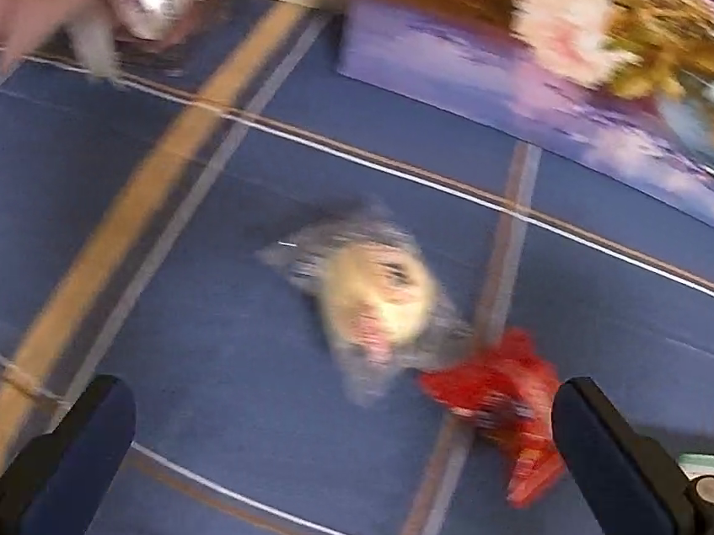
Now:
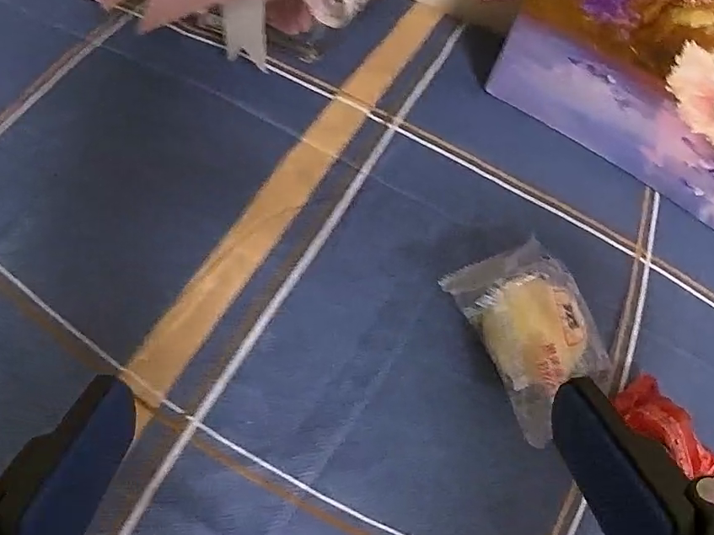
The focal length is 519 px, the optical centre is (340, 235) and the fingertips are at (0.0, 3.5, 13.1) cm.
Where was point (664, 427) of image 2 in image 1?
[516, 380]
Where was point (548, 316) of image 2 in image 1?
[367, 276]
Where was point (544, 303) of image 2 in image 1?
[362, 264]
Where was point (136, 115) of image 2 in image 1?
[21, 146]
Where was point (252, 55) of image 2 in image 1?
[110, 77]
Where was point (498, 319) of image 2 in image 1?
[323, 285]
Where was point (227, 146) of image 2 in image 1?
[92, 161]
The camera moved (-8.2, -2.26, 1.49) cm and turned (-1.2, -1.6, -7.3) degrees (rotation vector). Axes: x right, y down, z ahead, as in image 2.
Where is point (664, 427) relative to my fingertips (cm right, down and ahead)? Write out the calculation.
In image 1: (516, 380)
Lens distortion: too large to triangulate
Depth ≈ 20.7 cm
Right of the camera ≈ 16.0 cm
Down from the camera ≈ 9.5 cm
Offset = (right, down, depth) - fingertips = (16.0, 9.5, 20.7) - (0.0, 3.5, 13.1) = (16.0, 6.0, 7.6) cm
Would the fingertips close on that exact spot? no
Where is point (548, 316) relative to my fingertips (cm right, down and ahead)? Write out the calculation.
In image 1: (367, 276)
Lens distortion: too large to triangulate
Depth ≈ 23.3 cm
Right of the camera ≈ 10.0 cm
Down from the camera ≈ 3.9 cm
Offset = (right, down, depth) - fingertips = (10.0, 3.9, 23.3) - (0.0, 3.5, 13.1) = (10.0, 0.4, 10.2) cm
Would the fingertips close on that exact spot? no
